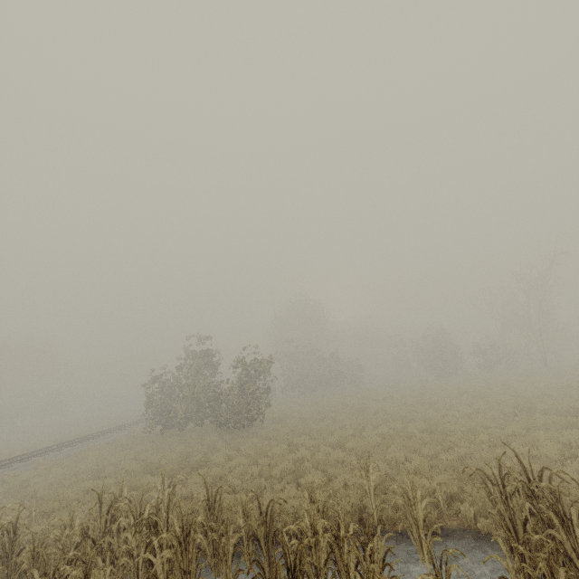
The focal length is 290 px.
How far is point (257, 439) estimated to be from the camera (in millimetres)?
15984

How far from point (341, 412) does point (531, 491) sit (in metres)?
17.1

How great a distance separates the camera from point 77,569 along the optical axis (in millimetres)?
4250

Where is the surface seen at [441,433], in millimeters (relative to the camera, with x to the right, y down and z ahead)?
(5754, 5479, 10992)

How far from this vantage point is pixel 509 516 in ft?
15.7

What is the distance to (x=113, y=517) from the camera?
6.38 meters

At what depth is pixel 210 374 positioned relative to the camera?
2186 cm

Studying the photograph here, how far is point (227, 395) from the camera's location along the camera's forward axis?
65.0 feet

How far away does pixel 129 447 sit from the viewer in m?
18.6

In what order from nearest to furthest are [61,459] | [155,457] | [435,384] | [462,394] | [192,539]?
[192,539] → [155,457] → [61,459] → [462,394] → [435,384]

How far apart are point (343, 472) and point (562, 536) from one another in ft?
20.9

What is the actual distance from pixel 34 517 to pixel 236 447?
25.1ft

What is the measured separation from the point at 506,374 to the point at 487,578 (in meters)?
31.0

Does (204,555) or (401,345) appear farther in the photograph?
(401,345)

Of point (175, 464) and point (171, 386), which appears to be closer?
point (175, 464)

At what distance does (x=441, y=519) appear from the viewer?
668 centimetres

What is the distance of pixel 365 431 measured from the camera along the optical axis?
527 inches

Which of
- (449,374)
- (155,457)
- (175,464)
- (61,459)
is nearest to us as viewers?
(175,464)

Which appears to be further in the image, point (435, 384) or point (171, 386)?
point (435, 384)

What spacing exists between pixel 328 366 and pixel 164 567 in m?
33.1
